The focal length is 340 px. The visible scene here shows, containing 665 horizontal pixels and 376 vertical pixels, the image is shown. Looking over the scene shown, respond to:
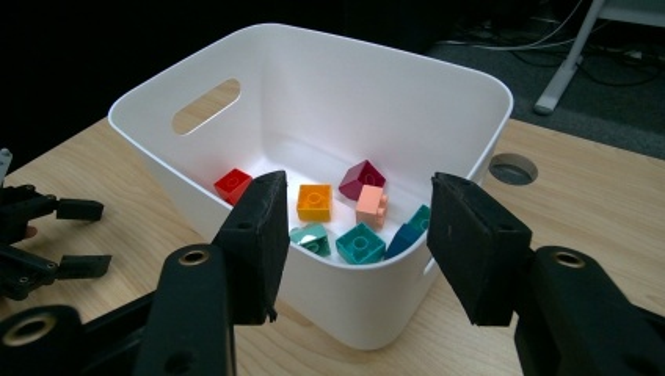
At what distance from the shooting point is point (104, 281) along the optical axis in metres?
0.330

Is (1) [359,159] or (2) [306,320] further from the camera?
(1) [359,159]

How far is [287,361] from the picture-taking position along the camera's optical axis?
26.3cm

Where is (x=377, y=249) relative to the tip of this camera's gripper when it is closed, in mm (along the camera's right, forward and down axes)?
(30, 177, 44)

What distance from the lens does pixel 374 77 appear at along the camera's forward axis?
0.971 feet

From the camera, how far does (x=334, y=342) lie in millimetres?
269

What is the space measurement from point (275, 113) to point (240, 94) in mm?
50

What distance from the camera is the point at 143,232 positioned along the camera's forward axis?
0.366m

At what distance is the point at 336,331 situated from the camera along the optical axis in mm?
237

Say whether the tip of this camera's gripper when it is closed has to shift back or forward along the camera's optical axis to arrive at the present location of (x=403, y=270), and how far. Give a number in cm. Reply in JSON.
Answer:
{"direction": "forward", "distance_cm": 4.8}

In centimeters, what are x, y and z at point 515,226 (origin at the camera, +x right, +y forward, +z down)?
(4.0, 7.3, 0.8)

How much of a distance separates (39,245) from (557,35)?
7.278 ft

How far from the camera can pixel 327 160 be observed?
1.304 ft

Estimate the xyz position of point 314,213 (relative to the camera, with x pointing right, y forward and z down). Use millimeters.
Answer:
(-16, 329, 24)

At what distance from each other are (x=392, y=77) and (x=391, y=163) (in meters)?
0.094

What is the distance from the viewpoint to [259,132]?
0.398 m

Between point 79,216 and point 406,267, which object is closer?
point 406,267

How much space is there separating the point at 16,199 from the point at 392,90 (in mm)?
377

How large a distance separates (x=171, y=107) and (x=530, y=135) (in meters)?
0.391

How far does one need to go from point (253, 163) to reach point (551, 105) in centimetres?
140.9

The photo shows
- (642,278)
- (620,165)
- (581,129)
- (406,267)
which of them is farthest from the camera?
(581,129)

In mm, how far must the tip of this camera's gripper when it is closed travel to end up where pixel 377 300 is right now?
78

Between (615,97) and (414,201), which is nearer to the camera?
(414,201)

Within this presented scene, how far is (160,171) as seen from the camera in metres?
0.229

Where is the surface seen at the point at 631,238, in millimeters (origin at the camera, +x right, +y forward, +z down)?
(266, 299, 44)

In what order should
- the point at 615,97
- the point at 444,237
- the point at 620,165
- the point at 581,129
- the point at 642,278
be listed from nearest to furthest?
the point at 444,237, the point at 642,278, the point at 620,165, the point at 581,129, the point at 615,97

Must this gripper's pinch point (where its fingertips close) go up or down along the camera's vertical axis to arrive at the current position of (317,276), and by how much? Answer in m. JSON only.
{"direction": "down", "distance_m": 0.036}
